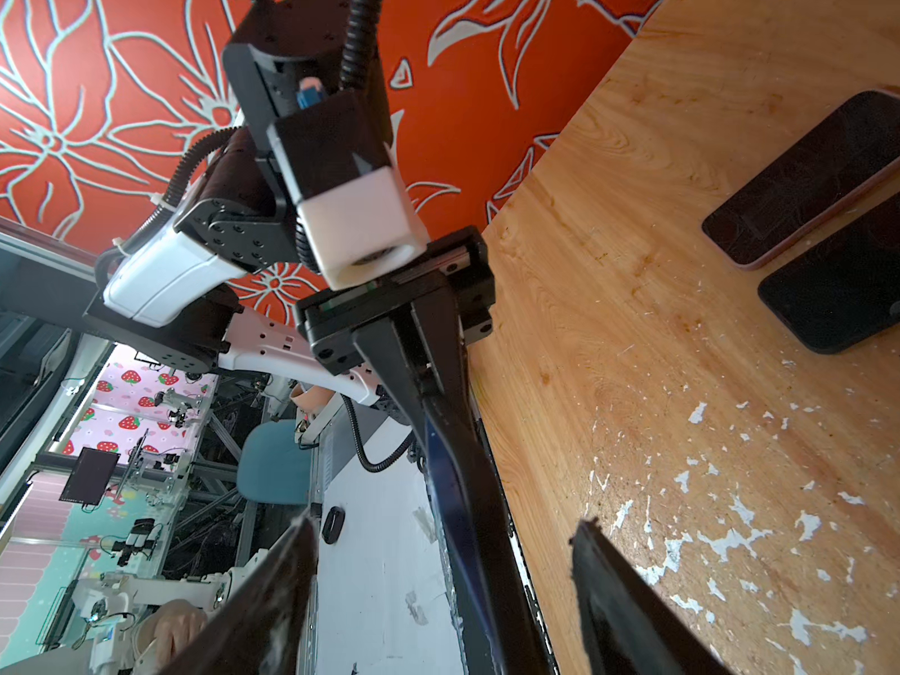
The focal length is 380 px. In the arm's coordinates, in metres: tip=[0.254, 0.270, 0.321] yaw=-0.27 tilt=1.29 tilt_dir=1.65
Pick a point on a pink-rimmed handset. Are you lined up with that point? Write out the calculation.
Pink-rimmed handset: at (826, 179)
Spot straight below the gripper: (793, 600)
Gap right in the picture ≈ 0.153 m
Gap up in the picture ≈ 0.260 m
Picture right, in the arm's axes = (cos(yaw), sin(yaw)) = (cos(-0.27), sin(-0.27)) = (0.964, -0.267)
Picture up, in the arm's axes = (-sin(yaw), cos(yaw)) = (0.267, 0.964)
Move = gap right · picture right + gap up · picture up = 0.153 · (0.964, -0.267) + 0.260 · (0.267, 0.964) = (0.217, 0.210) m
Target = tip + move = (0.254, 0.270) + (0.217, 0.210) = (0.471, 0.480) m
Length of the move = √(0.217² + 0.210²) = 0.302 m
Lined up (within 0.02 m)? 0.302 ≥ 0.02, so no
